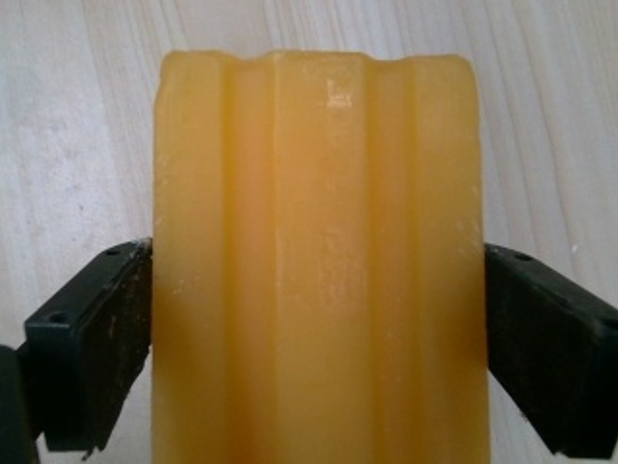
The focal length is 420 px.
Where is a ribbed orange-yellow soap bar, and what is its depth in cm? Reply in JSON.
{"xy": [321, 368], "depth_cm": 7.7}
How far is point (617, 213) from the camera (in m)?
0.18
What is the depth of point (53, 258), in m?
0.17
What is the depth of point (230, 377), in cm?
7.9
